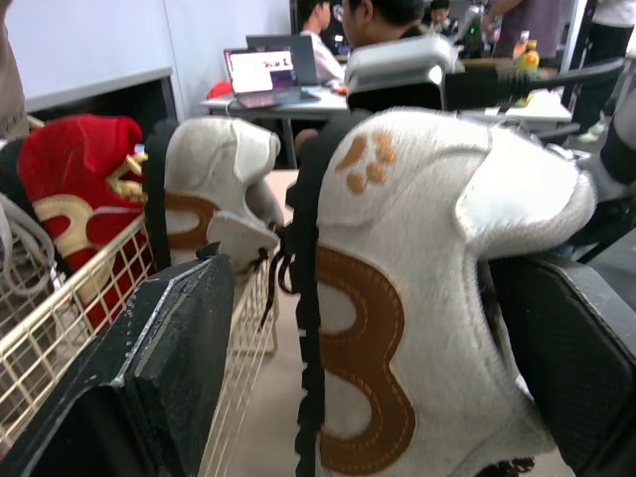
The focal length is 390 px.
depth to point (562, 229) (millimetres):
77
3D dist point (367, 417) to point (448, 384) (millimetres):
23
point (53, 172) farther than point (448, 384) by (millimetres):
132
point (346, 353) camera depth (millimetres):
91
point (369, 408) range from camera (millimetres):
88
